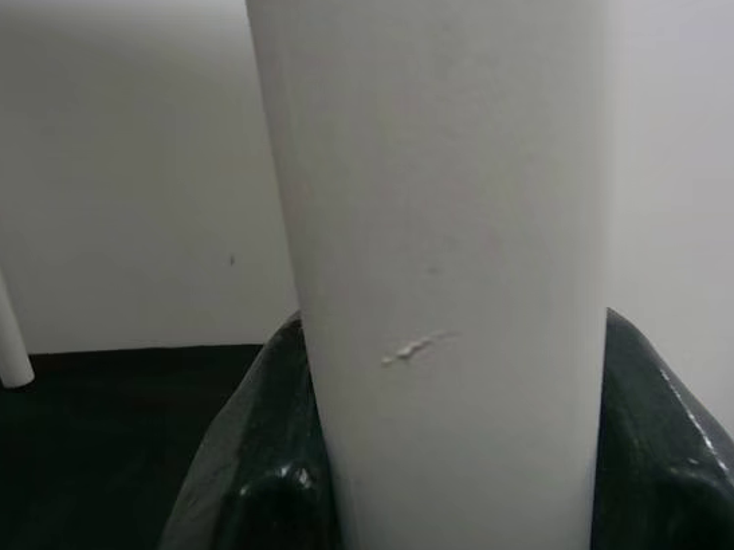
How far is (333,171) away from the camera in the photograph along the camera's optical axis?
0.180ft

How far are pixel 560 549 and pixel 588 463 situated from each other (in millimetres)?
11

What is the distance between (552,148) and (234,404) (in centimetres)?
4.6

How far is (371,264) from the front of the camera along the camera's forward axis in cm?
5.6

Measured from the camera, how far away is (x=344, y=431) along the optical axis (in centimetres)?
6.1

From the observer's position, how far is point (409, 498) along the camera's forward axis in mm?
62

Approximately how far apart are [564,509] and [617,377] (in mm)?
16

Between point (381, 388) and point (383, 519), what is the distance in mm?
17

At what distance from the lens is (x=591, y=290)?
0.06m

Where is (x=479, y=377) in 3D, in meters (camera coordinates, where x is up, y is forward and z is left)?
(-0.011, 0.057, -0.012)

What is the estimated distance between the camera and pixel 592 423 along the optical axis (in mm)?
61

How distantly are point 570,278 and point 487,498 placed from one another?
2.6 cm

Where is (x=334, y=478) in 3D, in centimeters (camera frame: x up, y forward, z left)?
(-2.3, 6.3, 0.4)

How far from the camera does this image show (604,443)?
0.205ft

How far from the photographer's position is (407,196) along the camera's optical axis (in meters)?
0.05

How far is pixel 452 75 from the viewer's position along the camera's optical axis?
52mm

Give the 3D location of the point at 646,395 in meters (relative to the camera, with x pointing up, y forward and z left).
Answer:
(-0.014, 0.060, -0.032)
